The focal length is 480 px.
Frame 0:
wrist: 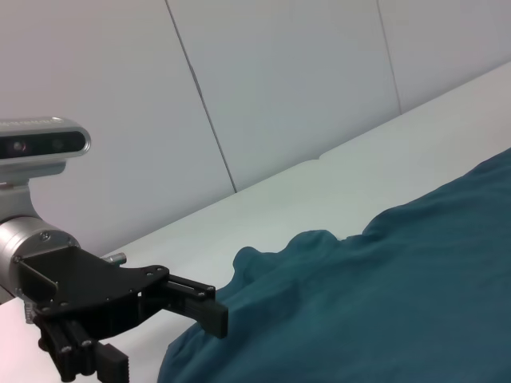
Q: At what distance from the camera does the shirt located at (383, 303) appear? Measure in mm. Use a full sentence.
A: Measured from the camera, the shirt located at (383, 303) is 429 mm away.
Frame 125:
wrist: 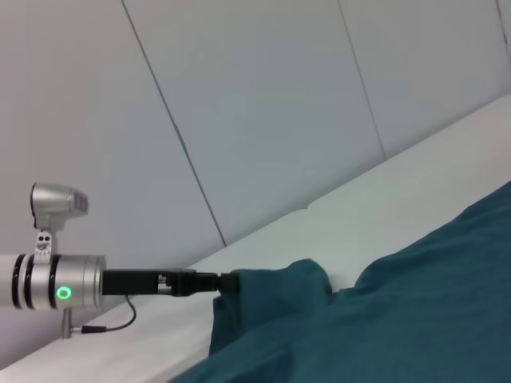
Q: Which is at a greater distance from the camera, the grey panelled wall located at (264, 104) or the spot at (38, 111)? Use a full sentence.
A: In this photo, of the grey panelled wall located at (264, 104) and the spot at (38, 111), the more distant one is the grey panelled wall located at (264, 104).
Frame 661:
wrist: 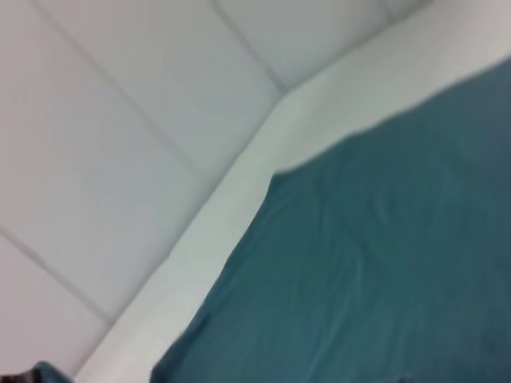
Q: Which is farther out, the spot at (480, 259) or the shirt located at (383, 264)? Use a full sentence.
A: As for the spot at (480, 259) and the shirt located at (383, 264), the farther away is the shirt located at (383, 264).
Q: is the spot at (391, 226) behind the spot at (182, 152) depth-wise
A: no
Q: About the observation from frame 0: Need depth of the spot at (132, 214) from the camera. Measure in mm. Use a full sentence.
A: The depth of the spot at (132, 214) is 829 mm.
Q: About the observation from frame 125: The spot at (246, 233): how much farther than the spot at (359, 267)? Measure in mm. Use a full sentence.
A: The spot at (246, 233) is more remote from the camera than the spot at (359, 267) by 294 mm.
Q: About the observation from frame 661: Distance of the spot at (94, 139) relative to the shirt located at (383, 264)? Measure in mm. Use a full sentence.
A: distance from the shirt located at (383, 264) to the spot at (94, 139) is roughly 752 mm
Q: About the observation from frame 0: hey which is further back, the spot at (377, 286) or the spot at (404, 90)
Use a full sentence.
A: Between the spot at (377, 286) and the spot at (404, 90), the more distant from the lens is the spot at (404, 90).
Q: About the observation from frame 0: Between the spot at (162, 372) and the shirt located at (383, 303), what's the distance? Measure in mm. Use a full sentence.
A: distance from the spot at (162, 372) to the shirt located at (383, 303) is roughly 205 mm
